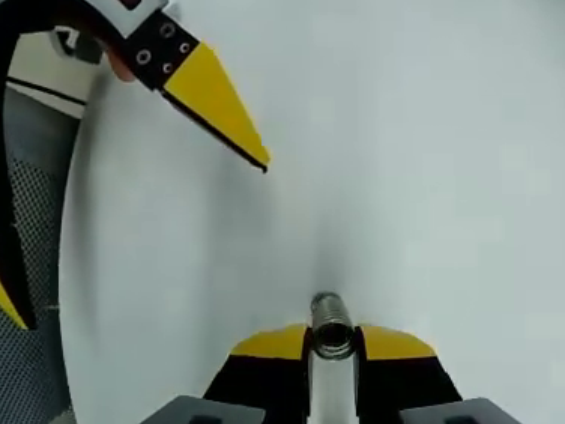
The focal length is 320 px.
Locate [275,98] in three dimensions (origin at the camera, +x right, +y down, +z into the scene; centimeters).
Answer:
(-0.5, -6.8, 18.3)

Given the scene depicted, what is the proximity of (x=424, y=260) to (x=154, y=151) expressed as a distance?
17.0 cm

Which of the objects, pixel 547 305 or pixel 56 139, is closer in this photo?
pixel 547 305

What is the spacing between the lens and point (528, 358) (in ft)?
0.474

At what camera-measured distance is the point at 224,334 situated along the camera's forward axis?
0.162 meters

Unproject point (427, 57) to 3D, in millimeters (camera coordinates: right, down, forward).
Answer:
(97, -105, 182)

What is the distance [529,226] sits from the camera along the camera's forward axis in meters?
0.159

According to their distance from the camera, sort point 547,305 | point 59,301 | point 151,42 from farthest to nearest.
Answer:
point 59,301, point 547,305, point 151,42

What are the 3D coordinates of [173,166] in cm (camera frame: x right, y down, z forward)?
(-6.5, -2.6, 17.9)

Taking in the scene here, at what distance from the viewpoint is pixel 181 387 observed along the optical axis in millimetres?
158

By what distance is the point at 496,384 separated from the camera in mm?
144

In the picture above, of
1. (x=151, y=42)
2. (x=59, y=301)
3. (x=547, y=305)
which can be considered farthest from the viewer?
(x=59, y=301)

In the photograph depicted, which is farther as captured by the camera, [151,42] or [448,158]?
[448,158]

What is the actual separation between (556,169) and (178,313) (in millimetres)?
266

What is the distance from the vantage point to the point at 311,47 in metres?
0.188

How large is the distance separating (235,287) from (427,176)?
124 mm

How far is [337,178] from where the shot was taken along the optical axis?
0.565ft

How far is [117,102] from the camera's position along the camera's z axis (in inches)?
7.50

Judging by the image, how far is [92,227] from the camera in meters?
0.177

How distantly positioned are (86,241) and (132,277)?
0.139 ft

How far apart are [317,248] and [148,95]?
0.147 m

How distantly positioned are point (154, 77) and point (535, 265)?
9.00 inches

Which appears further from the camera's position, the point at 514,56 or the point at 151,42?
the point at 514,56
